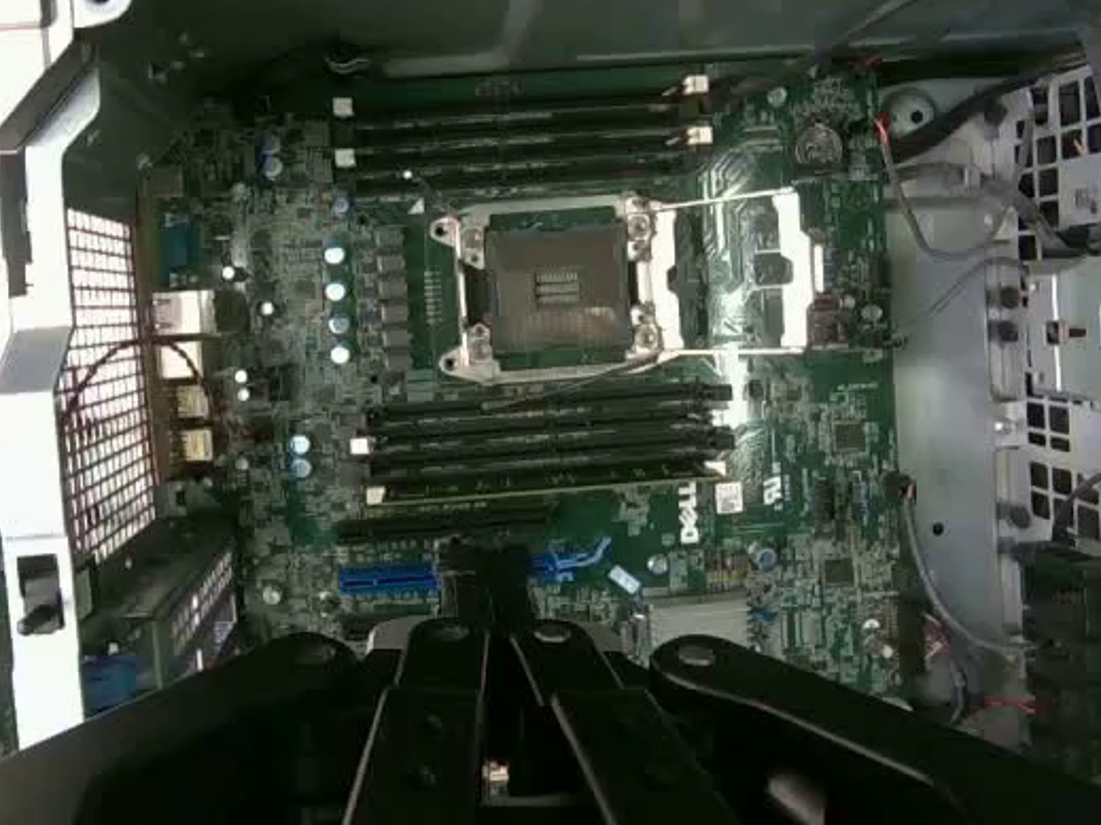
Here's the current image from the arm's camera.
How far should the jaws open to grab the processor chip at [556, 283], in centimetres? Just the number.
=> 5.8
